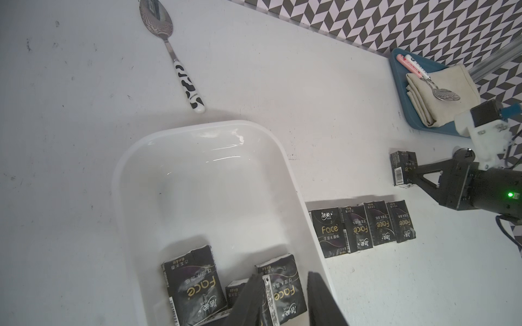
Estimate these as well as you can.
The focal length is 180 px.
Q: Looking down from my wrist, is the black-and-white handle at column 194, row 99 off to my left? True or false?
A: True
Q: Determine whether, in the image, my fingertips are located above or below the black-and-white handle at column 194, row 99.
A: Below
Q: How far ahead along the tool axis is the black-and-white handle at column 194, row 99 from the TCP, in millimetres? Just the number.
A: 216
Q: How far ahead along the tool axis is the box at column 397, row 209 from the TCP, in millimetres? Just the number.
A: 193
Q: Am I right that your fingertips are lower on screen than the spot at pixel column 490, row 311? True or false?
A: False
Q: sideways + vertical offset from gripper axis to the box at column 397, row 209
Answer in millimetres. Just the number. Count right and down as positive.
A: [223, 116]
